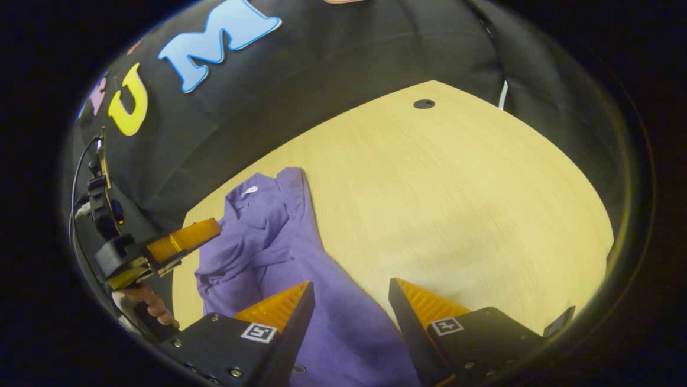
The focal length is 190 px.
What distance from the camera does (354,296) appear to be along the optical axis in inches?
7.49

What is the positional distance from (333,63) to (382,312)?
56.1cm

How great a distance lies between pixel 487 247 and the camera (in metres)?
0.17

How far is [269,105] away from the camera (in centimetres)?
42.7

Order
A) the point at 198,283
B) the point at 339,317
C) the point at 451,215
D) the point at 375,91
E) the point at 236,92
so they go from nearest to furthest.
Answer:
the point at 339,317 → the point at 451,215 → the point at 198,283 → the point at 236,92 → the point at 375,91

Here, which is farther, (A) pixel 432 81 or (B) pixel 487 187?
(A) pixel 432 81

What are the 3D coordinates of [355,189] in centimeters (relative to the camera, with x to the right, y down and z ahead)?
(2.0, -0.8, 31.2)

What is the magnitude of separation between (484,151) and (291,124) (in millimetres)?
476

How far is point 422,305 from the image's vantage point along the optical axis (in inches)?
3.58

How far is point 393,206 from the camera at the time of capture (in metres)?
0.26

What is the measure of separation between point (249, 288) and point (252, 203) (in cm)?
20.8

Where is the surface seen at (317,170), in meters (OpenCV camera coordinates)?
(-0.054, -0.053, 0.386)

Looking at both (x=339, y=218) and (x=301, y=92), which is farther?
(x=301, y=92)

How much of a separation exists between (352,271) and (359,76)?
1.641 ft

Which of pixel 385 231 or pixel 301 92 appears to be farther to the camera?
pixel 301 92

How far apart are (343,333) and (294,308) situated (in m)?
0.13

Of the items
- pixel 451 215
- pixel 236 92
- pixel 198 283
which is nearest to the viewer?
pixel 451 215

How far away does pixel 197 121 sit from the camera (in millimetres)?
392

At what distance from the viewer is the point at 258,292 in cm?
25.1

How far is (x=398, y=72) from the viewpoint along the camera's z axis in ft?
1.33

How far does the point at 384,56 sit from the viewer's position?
362mm

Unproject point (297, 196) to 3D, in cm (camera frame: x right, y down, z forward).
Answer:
(-8.1, 0.5, 32.2)

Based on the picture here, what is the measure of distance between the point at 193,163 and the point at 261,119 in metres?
0.32
